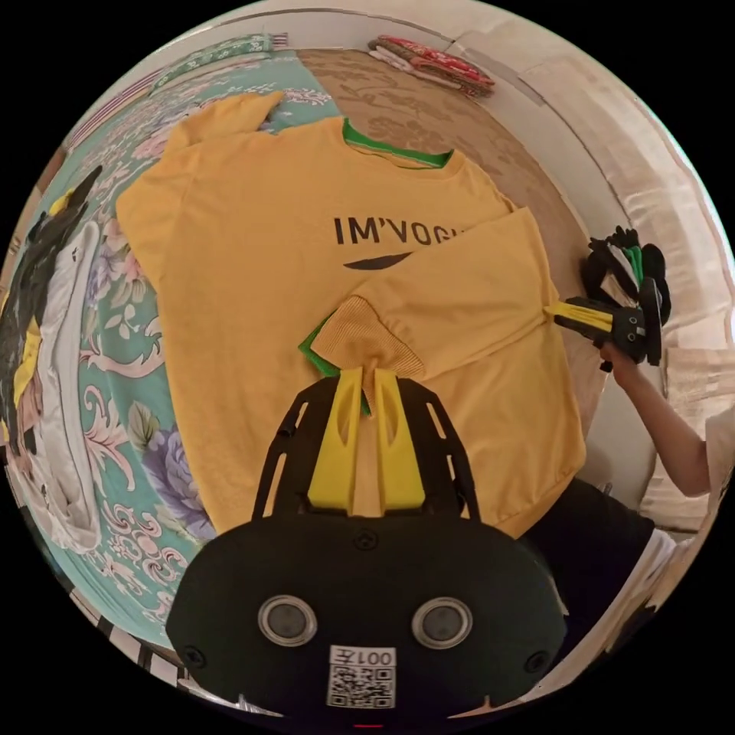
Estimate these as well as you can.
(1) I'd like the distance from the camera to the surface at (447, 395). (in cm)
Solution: About 18.8 centimeters from the camera.
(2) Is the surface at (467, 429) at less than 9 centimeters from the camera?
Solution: no
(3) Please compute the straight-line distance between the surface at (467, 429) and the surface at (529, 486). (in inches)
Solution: Somewhere around 5.3 inches.
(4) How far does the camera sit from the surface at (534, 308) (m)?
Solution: It's 0.240 meters away.
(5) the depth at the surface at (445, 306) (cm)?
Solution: The depth is 19.3 centimeters.
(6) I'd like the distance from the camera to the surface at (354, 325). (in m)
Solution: Somewhere near 0.152 meters.
